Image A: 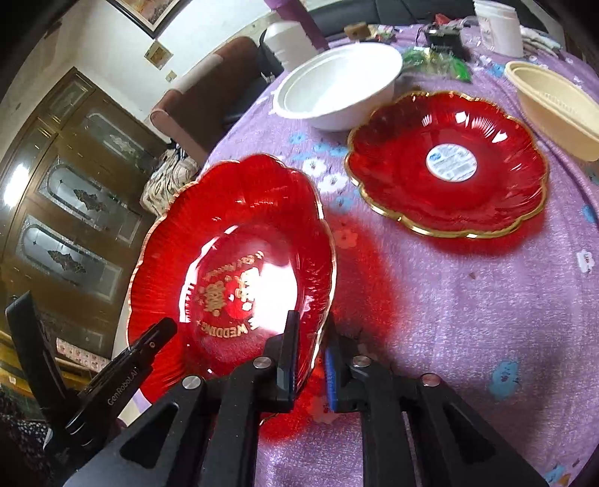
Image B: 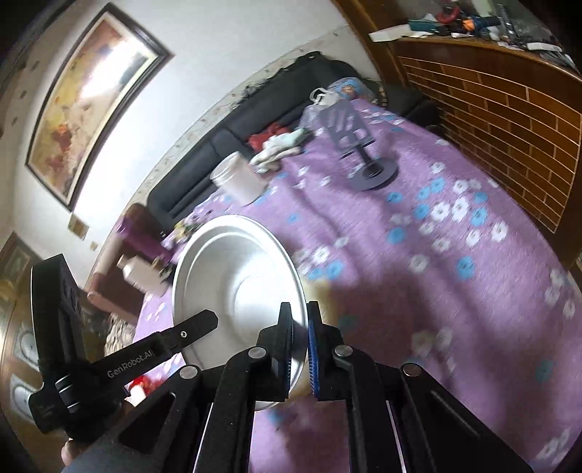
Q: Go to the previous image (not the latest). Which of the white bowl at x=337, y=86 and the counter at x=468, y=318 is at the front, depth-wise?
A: counter
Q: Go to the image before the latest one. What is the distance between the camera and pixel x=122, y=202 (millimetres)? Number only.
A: 2203
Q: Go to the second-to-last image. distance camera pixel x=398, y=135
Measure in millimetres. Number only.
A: 176
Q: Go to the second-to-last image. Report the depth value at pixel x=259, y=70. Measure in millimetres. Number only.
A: 1239
